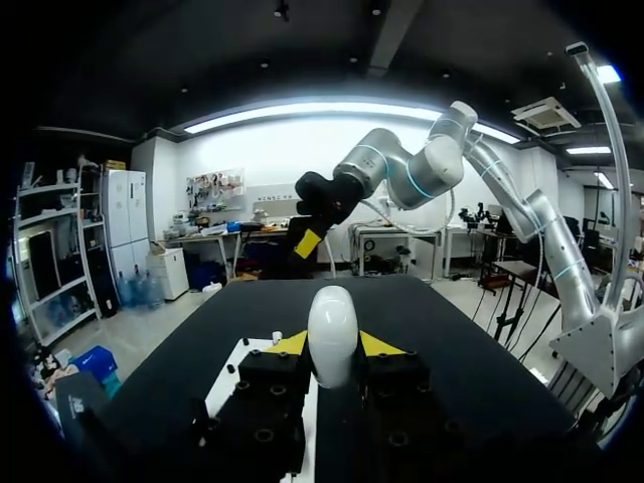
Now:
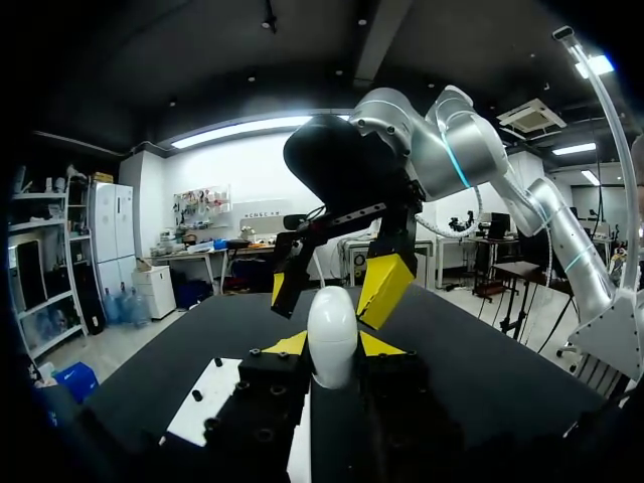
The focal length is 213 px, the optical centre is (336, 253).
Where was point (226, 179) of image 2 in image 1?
[240, 163]
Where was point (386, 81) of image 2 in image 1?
[401, 68]
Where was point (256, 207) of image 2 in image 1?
[269, 191]
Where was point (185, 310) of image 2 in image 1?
[198, 291]
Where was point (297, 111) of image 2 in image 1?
[312, 97]
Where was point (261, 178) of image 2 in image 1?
[274, 162]
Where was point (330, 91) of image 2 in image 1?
[344, 78]
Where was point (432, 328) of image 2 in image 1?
[422, 320]
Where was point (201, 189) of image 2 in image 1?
[214, 173]
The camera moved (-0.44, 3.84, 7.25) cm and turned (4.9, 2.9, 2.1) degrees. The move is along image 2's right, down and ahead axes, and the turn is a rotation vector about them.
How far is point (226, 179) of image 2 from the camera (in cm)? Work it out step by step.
Same point in image 1: (240, 163)
Lens distortion: too large to triangulate
Depth by eye ≈ 285.3 cm
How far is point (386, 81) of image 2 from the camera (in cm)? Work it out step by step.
Same point in image 1: (401, 68)
Lens distortion: too large to triangulate
Depth by eye ≈ 230.5 cm
